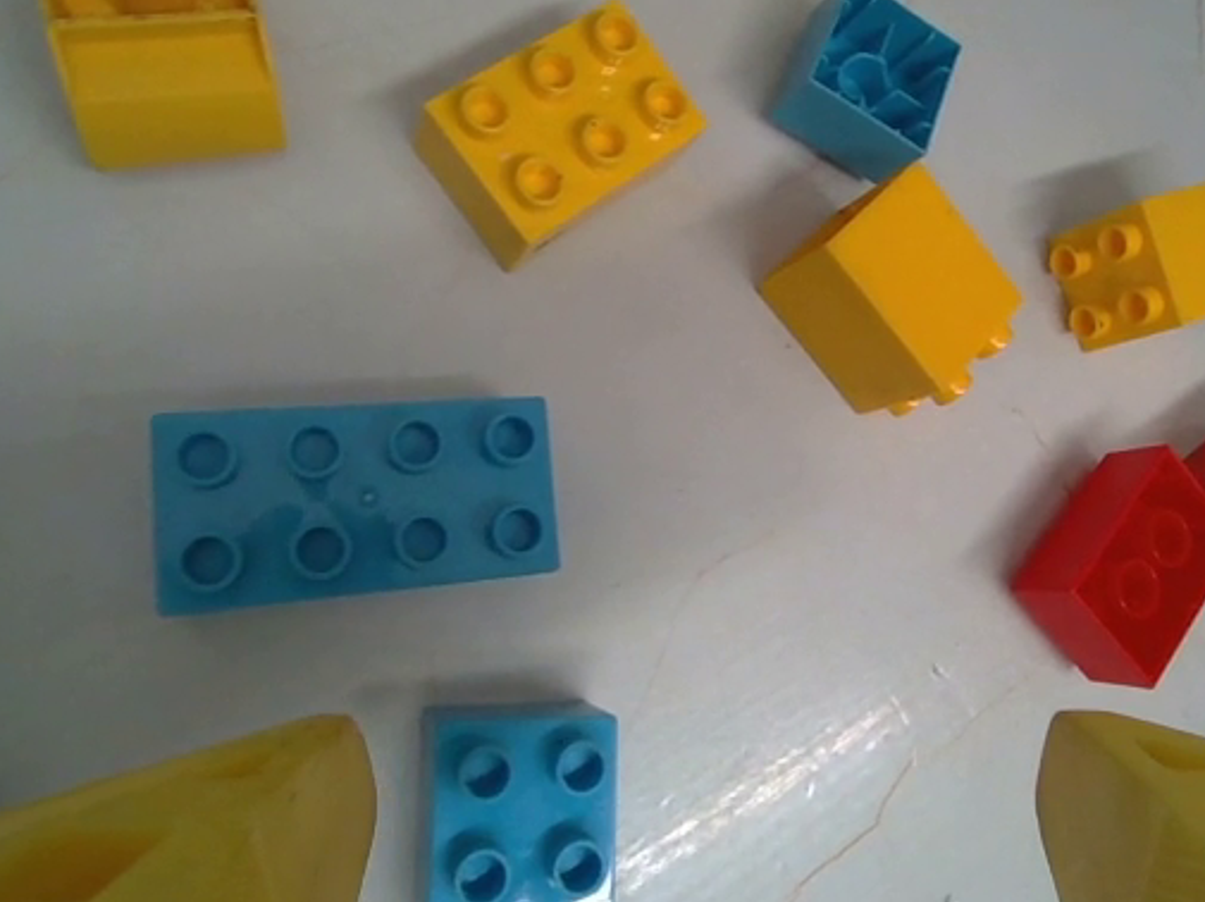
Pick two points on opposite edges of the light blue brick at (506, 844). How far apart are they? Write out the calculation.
Real size ≈ 3.1 cm
Edge pixels: (429, 843), (615, 846)
Apparent size = √((615 − 429)² + (846 − 843)²) = 186 px
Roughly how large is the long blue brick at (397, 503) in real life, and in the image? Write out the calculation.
Real size ≈ 6.3 cm
Edge pixels: (153, 515), (555, 496)
Apparent size = √((555 − 153)² + (515 − 496)²) = 402 px
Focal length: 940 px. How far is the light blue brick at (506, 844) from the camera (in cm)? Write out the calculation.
Depth = focal length × real size ÷ apparent size = 940 × 3.1 ÷ 186 = 15.7 cm
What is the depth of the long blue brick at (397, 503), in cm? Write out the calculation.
Depth = focal length × real size ÷ apparent size = 940 × 6.3 ÷ 402 = 14.7 cm
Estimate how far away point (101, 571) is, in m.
0.155
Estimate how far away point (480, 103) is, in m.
0.172
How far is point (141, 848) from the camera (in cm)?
7.1
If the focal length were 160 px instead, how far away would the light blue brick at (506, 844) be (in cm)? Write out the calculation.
Depth = focal length × real size ÷ apparent size = 160 × 3.1 ÷ 186 = 2.7 cm
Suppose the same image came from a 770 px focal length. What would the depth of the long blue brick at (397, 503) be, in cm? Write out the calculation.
Depth = focal length × real size ÷ apparent size = 770 × 6.3 ÷ 402 = 12.1 cm
